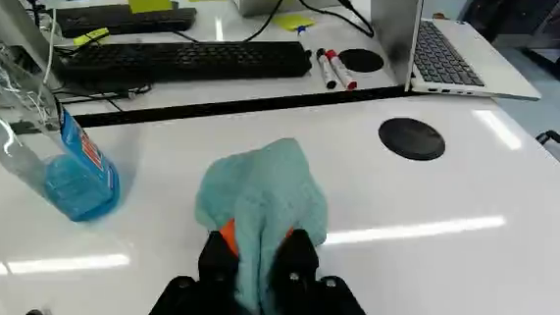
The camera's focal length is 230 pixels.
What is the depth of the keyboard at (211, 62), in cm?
40.5
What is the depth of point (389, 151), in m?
0.330
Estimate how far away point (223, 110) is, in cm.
38.9
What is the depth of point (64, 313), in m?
0.215
